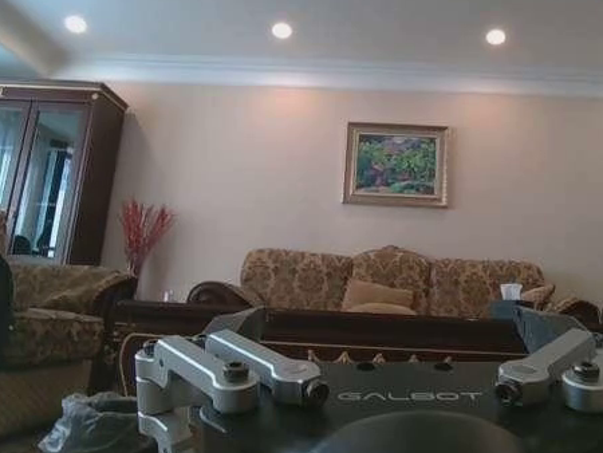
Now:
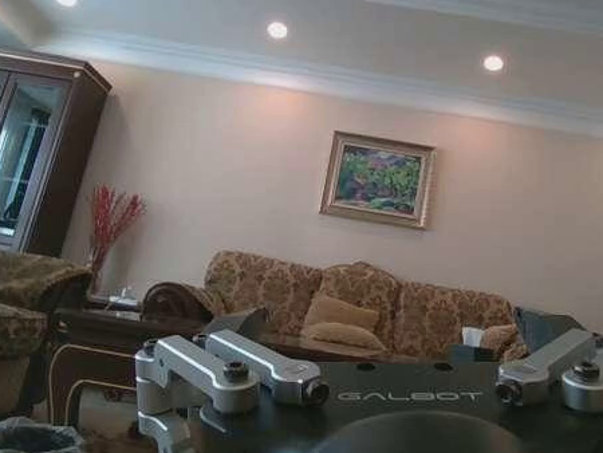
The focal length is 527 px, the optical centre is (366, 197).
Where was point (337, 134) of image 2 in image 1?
[350, 125]
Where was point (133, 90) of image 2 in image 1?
[149, 106]
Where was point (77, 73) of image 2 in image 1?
[94, 94]
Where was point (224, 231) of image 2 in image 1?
[252, 231]
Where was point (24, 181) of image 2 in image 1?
[52, 207]
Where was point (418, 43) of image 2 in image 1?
[420, 26]
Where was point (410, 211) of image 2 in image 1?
[431, 191]
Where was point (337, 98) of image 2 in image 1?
[346, 90]
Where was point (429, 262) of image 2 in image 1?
[455, 238]
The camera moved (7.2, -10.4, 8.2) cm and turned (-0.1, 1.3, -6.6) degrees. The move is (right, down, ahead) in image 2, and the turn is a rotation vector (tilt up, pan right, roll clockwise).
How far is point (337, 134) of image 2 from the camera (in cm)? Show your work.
Match in image 1: (350, 125)
Lens distortion: small
Without the rotation = (350, 125) rotated by (0.1, -1.3, 6.6) degrees = (346, 122)
Parallax in y = 122 - 134 = -12 px
Pixels from centre = 122 - 197 = -75 px
Depth = (focal length * move down - pixels from centre * move ahead) / parallax = (527 * (-10.4) - (-75) * 8.2) / (-12) = (-5480.8 - (-615)) / (-12) = -4865.8 / (-12) = 405.5 cm
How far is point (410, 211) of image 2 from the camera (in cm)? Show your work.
Match in image 1: (431, 191)
Lens distortion: small
Without the rotation = (431, 191) rotated by (0.1, -1.3, 6.6) degrees = (419, 197)
Parallax in y = 197 - 211 = -14 px
Pixels from centre = 197 - 197 = 0 px
Depth = (focal length * move down - pixels from centre * move ahead) / parallax = (527 * (-10.4) - 0 * 8.2) / (-14) = (-5480.8 - 0) / (-14) = -5480.8 / (-14) = 391.5 cm
